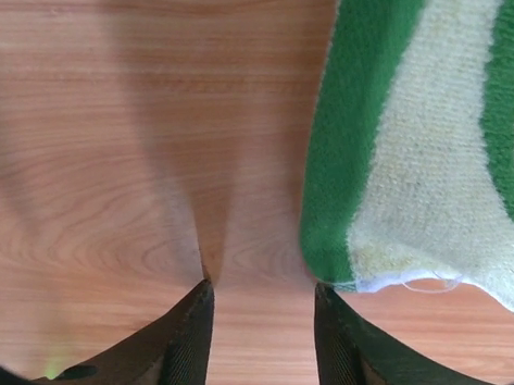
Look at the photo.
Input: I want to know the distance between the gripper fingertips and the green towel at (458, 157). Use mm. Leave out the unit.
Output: 78
